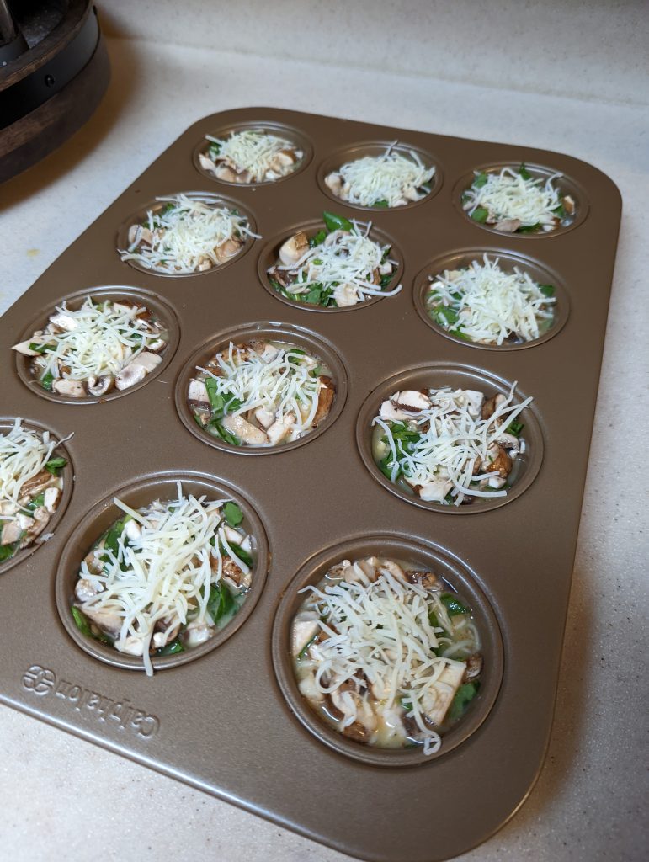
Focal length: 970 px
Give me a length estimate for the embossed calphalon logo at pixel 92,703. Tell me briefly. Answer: Looks like 4.4 cm.
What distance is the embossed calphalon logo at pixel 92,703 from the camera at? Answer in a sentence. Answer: That's 29.6 cm.
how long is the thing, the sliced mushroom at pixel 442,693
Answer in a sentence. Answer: It comes to about 2.0 cm.
